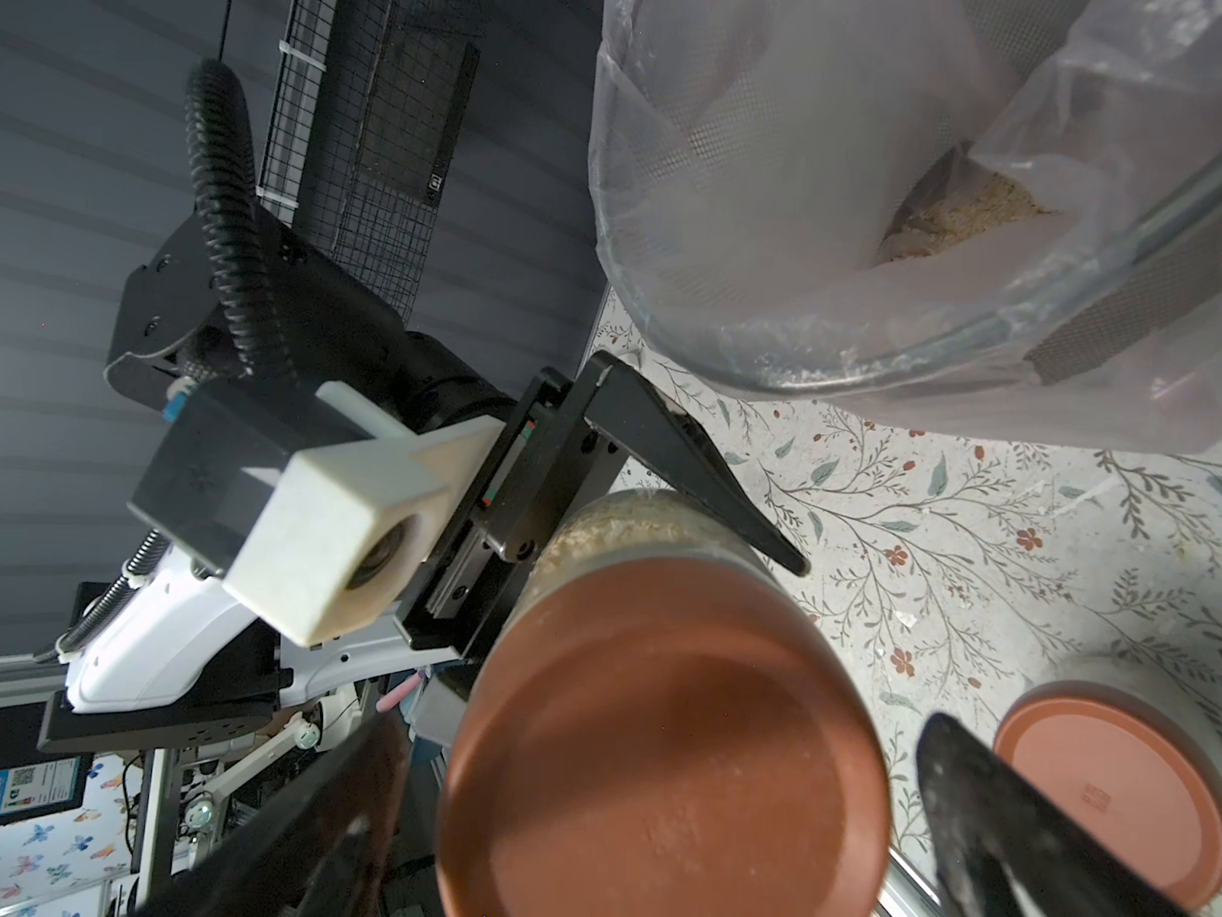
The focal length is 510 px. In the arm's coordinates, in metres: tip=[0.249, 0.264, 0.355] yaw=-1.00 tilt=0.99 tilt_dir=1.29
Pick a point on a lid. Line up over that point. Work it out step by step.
Lid: pixel (663, 746)
Spot straight below the gripper: (669, 743)
Offset right in the picture ≈ 0.007 m
Offset up in the picture ≈ 0.003 m
Picture right, in the arm's axes = (cos(yaw), sin(yaw)) = (cos(-1.00), sin(-1.00)) = (0.540, -0.841)
Picture up, in the arm's axes = (-sin(yaw), cos(yaw)) = (0.841, 0.540)
Move = offset right × picture right + offset up × picture up = 0.007 × (0.540, -0.841) + 0.003 × (0.841, 0.540) = (0.006, -0.004) m
Target = tip + move = (0.249, 0.264) + (0.006, -0.004) = (0.255, 0.260) m
Distance to move = √(0.006² + (-0.004)²) = 0.007 m
Lined up already (within 0.02 m)? 0.007 < 0.02, so yes
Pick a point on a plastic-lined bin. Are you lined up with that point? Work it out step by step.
Plastic-lined bin: pixel (789, 238)
Spot straight below the gripper: (669, 743)
Offset right in the picture ≈ -0.076 m (as if seen from straight overhead; perspective puts the point's pixel right of the landing spot)
Offset up in the picture ≈ 0.217 m
Picture right, in the arm's axes = (cos(yaw), sin(yaw)) = (cos(-1.00), sin(-1.00)) = (0.540, -0.841)
Picture up, in the arm's axes = (-sin(yaw), cos(yaw)) = (0.841, 0.540)
Move = offset right × picture right + offset up × picture up = -0.076 × (0.540, -0.841) + 0.217 × (0.841, 0.540) = (0.141, 0.181) m
Target = tip + move = (0.249, 0.264) + (0.141, 0.181) = (0.390, 0.445) m
Distance to move = √(0.141² + 0.181²) = 0.229 m
Lined up (within 0.02 m)? 0.229 ≥ 0.02, so no
